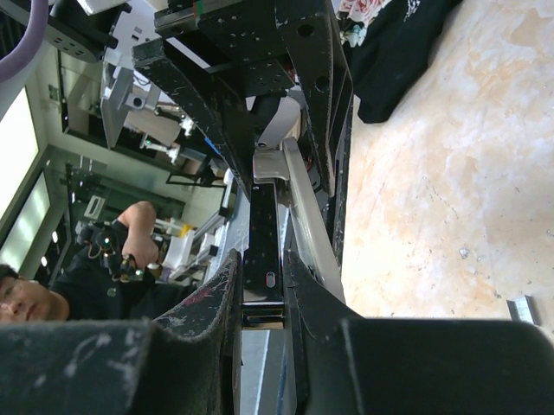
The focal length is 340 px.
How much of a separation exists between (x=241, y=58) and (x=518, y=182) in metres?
0.221

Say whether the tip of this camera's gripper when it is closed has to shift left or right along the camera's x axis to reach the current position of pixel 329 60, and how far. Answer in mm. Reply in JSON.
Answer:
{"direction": "right", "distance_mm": 28}

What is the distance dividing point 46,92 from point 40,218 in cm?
178.9

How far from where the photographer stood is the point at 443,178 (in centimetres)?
31.9

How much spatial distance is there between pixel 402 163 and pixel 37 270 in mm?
5801

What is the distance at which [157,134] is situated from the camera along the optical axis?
2897 millimetres

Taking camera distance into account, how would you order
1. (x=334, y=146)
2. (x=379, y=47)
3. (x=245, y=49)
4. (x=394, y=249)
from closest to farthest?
(x=245, y=49)
(x=334, y=146)
(x=394, y=249)
(x=379, y=47)

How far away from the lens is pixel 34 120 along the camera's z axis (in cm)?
456.5

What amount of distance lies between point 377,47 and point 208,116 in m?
0.373

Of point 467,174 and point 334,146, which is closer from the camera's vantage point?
point 334,146

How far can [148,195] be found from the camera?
5.217 m

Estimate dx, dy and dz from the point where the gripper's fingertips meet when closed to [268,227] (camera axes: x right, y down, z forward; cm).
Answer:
(0.0, -1.2, 1.0)

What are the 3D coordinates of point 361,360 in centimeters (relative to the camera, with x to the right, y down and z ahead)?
(1.0, 1.7, 3.9)

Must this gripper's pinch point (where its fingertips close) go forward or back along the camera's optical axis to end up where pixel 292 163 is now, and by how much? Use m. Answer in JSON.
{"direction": "forward", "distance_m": 0.048}

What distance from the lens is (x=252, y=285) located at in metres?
0.131

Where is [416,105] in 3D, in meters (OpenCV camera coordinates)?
(0.162, -0.122, 0.390)

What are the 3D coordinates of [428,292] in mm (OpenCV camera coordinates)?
(132, 72, 293)

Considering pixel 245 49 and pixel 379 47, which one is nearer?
pixel 245 49

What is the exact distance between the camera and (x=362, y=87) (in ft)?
1.548

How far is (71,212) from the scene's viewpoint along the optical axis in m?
4.993

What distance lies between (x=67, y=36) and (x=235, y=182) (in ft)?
2.107

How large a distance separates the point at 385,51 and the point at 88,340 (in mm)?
504

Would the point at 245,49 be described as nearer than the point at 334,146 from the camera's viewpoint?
Yes

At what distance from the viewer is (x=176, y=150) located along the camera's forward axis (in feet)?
10.687

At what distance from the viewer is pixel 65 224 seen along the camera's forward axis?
499.8 cm

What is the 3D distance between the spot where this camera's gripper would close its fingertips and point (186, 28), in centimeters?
11.8

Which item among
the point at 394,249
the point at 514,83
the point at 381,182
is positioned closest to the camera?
the point at 514,83
